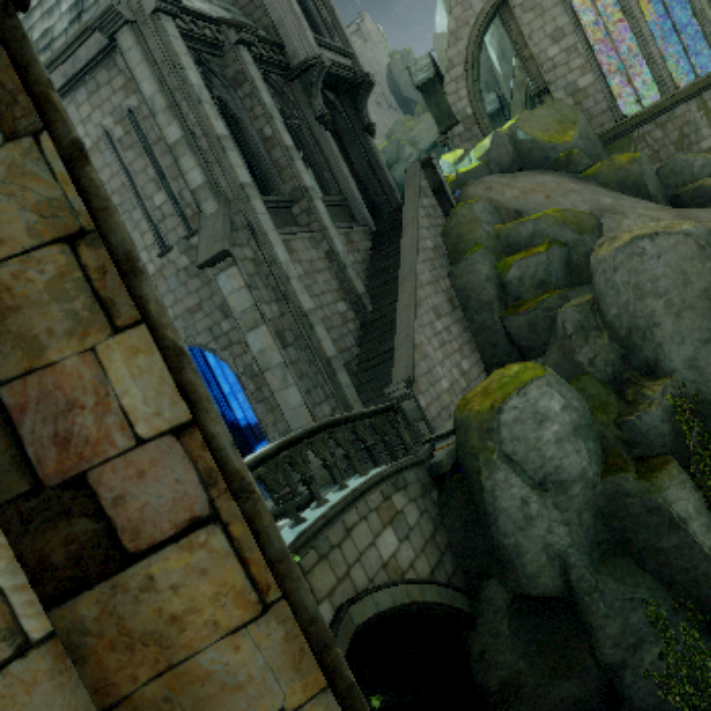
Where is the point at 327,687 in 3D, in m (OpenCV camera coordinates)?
(-0.11, 1.50, 2.96)

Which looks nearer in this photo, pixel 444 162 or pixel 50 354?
pixel 50 354

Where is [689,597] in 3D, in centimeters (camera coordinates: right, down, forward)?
(617, 446, 1154)

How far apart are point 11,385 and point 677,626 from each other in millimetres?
12372

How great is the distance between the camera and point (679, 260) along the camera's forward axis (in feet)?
41.4

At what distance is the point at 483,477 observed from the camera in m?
11.9

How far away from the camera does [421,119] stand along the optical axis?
51.4 m

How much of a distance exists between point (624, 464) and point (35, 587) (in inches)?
443

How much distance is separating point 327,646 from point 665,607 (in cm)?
1092

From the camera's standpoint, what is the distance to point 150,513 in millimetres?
2857

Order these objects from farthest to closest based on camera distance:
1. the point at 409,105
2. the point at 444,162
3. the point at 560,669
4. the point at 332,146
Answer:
the point at 409,105, the point at 444,162, the point at 332,146, the point at 560,669

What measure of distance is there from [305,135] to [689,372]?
1456 cm

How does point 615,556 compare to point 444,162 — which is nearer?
point 615,556

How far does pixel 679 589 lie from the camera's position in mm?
11573

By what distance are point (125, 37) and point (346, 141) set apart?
1057cm

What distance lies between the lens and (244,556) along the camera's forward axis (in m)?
2.93

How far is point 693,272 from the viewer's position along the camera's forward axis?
12563mm

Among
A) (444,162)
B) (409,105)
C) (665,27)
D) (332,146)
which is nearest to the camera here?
(332,146)

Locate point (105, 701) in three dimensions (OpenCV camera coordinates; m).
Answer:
(-1.00, 1.41, 2.74)

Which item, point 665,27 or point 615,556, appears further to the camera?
point 665,27

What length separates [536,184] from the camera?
22.0 m

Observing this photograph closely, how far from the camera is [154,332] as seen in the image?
9.54 ft

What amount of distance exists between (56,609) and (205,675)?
667 millimetres
